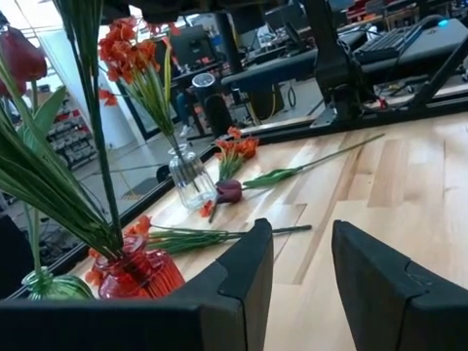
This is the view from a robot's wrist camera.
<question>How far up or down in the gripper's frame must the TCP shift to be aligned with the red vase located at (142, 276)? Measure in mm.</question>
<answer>down 79 mm</answer>
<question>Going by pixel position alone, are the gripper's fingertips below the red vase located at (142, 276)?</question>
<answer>no</answer>
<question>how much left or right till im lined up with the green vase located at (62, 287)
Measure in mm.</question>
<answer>left 249 mm</answer>
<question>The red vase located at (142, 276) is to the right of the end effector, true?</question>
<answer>no</answer>
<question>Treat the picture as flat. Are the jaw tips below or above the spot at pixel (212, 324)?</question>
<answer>above</answer>
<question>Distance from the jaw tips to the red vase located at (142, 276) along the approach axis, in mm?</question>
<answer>80 mm</answer>
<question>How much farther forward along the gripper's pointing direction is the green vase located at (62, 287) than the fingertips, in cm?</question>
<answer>19.1 cm</answer>
